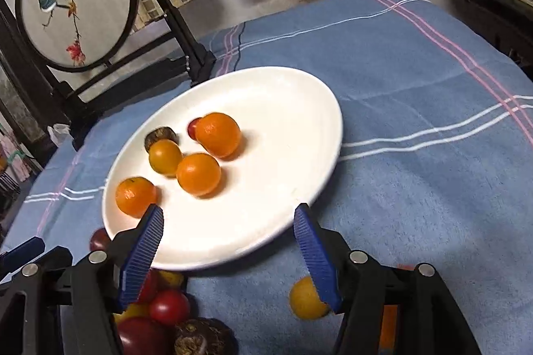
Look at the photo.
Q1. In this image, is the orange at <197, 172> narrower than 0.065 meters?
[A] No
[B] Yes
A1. [B]

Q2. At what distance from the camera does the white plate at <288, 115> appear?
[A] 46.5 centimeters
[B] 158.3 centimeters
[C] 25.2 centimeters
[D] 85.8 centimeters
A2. [C]

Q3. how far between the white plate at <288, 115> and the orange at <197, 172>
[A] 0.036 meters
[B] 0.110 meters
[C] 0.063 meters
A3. [B]

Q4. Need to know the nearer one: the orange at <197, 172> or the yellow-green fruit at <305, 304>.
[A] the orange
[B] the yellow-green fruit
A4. [B]

